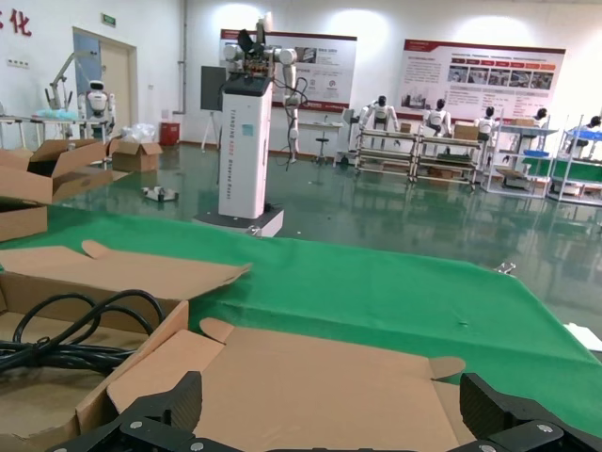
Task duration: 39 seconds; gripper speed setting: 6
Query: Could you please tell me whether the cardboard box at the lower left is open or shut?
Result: The cardboard box at the lower left is open.
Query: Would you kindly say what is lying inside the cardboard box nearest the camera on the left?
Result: A coiled black cable is lying in the box.
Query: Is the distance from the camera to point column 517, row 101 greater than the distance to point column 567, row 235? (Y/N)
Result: Y
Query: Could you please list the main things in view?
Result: Cardboard boxes, black cable, green cloth, robots, shelves, wall posters, door
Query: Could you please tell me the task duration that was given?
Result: 39 seconds
